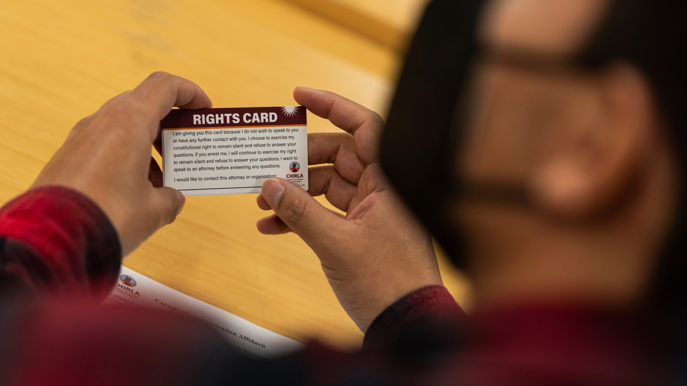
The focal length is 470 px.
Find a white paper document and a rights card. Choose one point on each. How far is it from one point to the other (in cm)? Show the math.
White paper document: at (200, 312), depth ≈ 33.8 cm
Rights card: at (234, 148), depth ≈ 31.9 cm
Difference in the image plane ≈ 12.0 cm
Depth difference = 33.8 − 31.9 = 1.9 cm
Distance = √(difference in the image plane² + depth difference²) = √(12.0² + 1.9²) = 12.1 cm
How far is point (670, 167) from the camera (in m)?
0.161
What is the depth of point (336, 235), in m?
0.309
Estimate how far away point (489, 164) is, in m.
0.188
